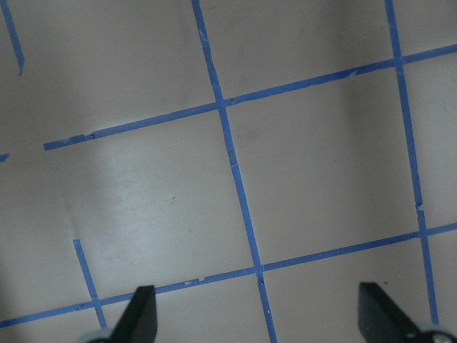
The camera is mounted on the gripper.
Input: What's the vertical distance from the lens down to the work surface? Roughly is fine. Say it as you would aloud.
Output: Forty-five centimetres
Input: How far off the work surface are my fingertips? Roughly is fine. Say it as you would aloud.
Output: Thirty centimetres
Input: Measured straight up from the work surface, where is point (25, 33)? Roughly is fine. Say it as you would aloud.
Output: Zero centimetres
